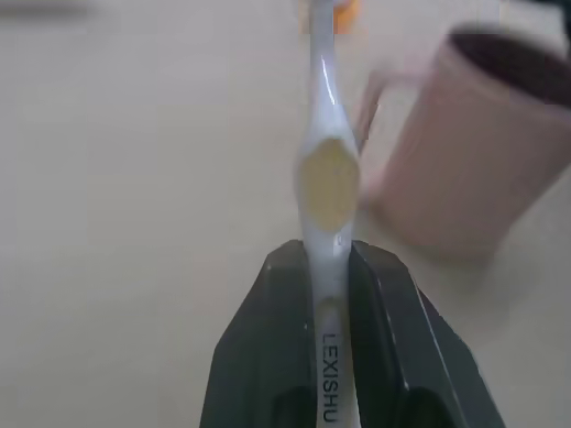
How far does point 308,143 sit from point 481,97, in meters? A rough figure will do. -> 0.12
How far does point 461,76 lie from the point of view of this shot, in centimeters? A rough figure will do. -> 18
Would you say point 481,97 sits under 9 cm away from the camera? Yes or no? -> No.
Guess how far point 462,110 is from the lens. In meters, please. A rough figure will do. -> 0.19
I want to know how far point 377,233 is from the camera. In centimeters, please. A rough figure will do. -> 23
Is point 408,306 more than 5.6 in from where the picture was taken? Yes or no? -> No.
